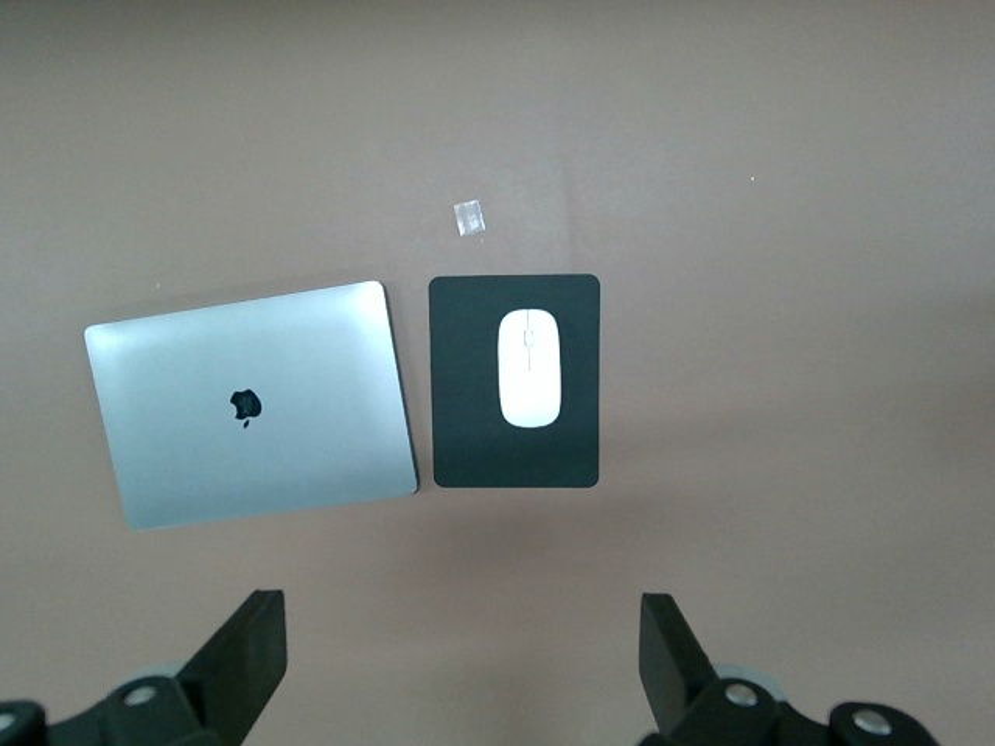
[request] Which would a vertical shutter slit moving right-to-left across the frame expose last, the mouse @ (526,333) or the silver laptop @ (251,407)?
[reply] The silver laptop.
[request] To help someone find the silver laptop @ (251,407), should I tell them to look right of the mouse @ (526,333) in the image?
[reply] No.
[request] Would the claim that the mouse @ (526,333) is larger than the silver laptop @ (251,407) be incorrect for the real objects?
[reply] Yes.
[request] If the camera can't move and both are equally far away, which of the mouse @ (526,333) or the silver laptop @ (251,407) would need a more wide-angle setting to fill the picture?
[reply] The silver laptop.
